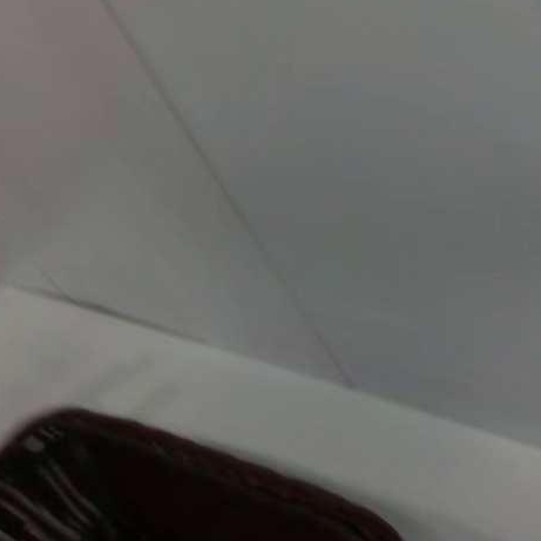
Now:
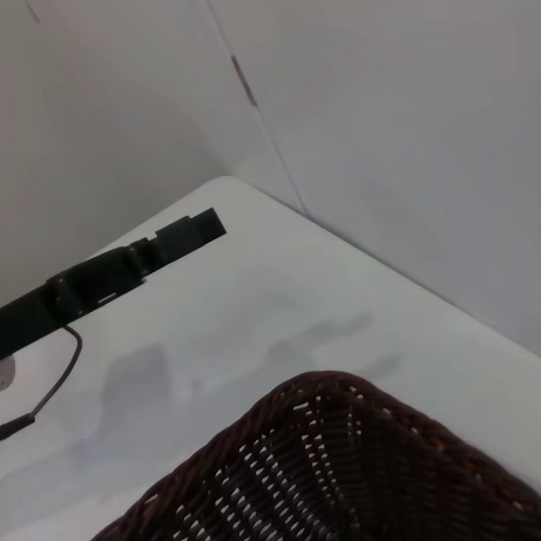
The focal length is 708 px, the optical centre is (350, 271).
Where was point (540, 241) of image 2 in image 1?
[201, 261]
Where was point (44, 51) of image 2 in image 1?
out of view
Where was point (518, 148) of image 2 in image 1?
[152, 196]
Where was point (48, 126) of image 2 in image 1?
out of view
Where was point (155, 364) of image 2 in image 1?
out of view
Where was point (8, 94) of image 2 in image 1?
out of view
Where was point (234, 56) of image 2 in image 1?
out of view
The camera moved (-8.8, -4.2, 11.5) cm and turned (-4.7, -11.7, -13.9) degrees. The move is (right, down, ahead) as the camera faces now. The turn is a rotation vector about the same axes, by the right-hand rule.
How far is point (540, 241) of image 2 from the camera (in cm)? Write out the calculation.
Match in image 1: (201, 261)
Lens distortion: small
With the camera's turn undone = (201, 261) rotated by (4.7, 11.7, 13.9) degrees = (360, 186)
Disparity in x = 360 - 540 = -180 px
Pixels from centre = 360 - 350 = 10 px
Depth = (focal length * move right - pixels from centre * move ahead) / disparity = (708 * (-8.8) - 10 * 11.5) / (-180) = (-6230.4 - 115) / (-180) = -6345.4 / (-180) = 35.3 cm
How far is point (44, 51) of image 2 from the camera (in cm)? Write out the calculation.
Match in image 1: out of view, so can't triangulate
Depth by eye: about 102.9 cm
